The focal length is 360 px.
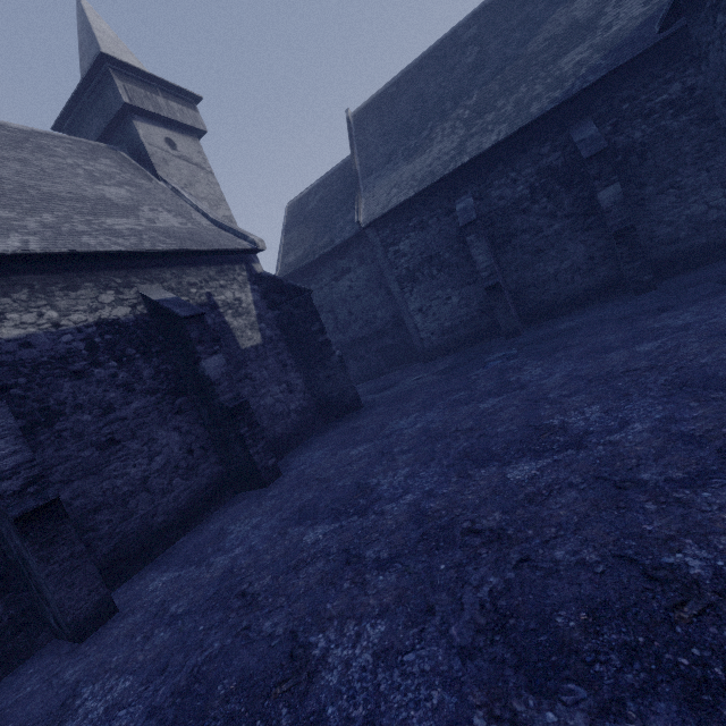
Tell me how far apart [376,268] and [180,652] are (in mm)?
15989

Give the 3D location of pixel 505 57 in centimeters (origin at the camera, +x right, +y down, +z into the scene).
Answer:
(559, -1199, 1424)

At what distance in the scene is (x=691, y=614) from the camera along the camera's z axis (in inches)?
97.7

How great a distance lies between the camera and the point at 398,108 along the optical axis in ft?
56.5

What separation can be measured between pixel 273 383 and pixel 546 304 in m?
10.9

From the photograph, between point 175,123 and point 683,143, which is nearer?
point 683,143

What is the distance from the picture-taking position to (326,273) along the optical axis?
62.8ft

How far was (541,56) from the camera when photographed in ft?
43.6

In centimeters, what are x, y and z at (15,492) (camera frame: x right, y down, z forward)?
(-545, 204, 569)

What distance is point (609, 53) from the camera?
456 inches

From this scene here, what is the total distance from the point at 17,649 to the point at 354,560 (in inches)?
237

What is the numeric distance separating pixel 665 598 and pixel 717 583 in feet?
1.18

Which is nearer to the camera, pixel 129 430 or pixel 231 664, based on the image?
pixel 231 664

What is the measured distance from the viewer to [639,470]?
4.06 m

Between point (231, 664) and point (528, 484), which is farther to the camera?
point (528, 484)

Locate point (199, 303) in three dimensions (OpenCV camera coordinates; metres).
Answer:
(-4.90, -1.78, 10.84)

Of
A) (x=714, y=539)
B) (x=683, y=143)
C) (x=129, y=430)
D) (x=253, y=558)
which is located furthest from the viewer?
(x=683, y=143)

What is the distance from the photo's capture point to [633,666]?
2.34 m

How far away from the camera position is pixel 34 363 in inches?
285

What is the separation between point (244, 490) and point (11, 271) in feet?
23.1

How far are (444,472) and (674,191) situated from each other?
12874 millimetres

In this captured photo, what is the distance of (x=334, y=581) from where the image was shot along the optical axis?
4492 mm

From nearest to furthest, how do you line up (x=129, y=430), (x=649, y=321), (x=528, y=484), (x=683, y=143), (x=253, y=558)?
(x=528, y=484), (x=253, y=558), (x=129, y=430), (x=649, y=321), (x=683, y=143)
